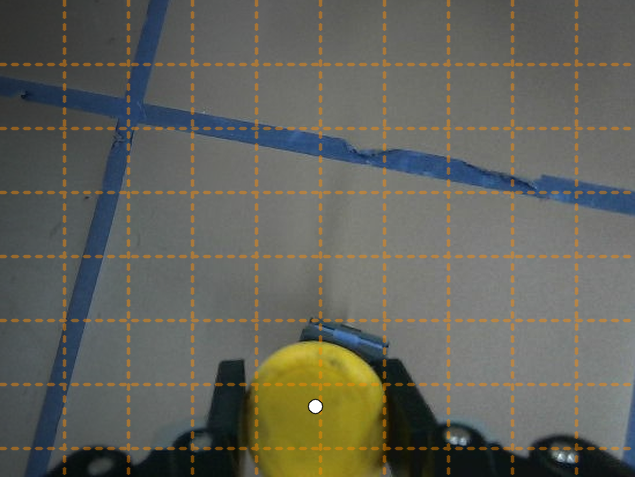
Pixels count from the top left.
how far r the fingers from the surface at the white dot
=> 1.9 centimetres
